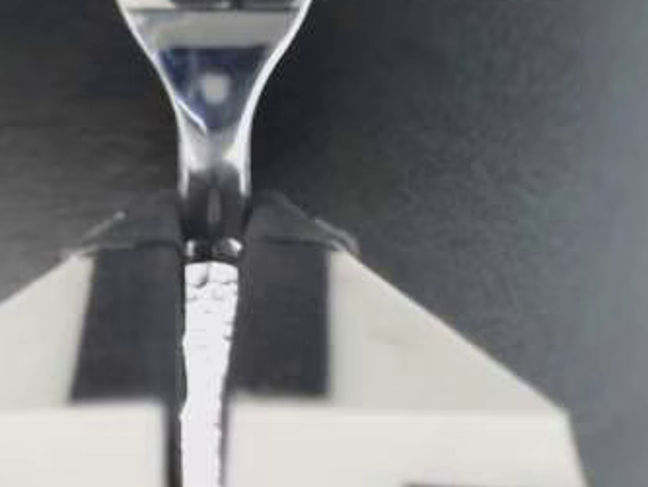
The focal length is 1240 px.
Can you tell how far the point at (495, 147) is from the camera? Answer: 16.9 centimeters
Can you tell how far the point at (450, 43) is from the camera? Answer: 16.3 centimeters
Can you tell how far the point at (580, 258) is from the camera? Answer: 17.7 centimeters
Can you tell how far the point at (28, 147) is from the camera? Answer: 16.6 centimeters
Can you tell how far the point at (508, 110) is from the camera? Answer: 16.7 centimeters
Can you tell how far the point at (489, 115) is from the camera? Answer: 16.7 centimeters
